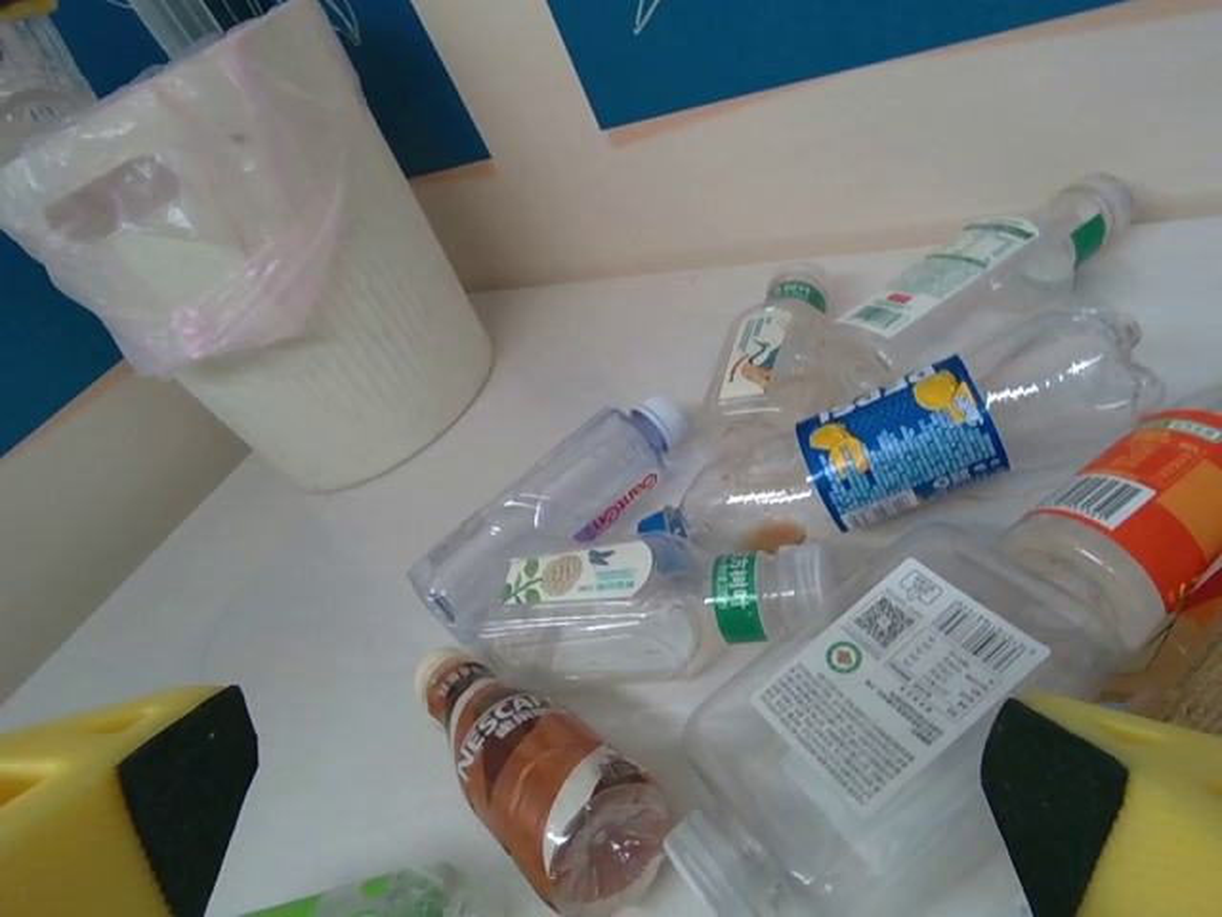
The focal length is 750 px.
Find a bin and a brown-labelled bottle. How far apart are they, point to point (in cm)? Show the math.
Bin: pixel (342, 363), depth ≈ 53.5 cm
Brown-labelled bottle: pixel (545, 784), depth ≈ 26.9 cm
Difference across the image ≈ 24.9 cm
Depth difference = 53.5 - 26.9 = 26.6 cm
Distance = sqrt(difference across the image^2 + depth difference^2) = sqrt(24.9^2 + 26.6^2) = 36.4 cm
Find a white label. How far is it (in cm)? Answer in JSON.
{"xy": [886, 698], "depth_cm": 25.5}
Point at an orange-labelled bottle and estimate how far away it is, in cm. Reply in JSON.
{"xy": [1137, 526], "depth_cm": 24.7}
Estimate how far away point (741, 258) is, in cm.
61.6
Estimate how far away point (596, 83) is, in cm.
56.4
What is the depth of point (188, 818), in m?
0.083
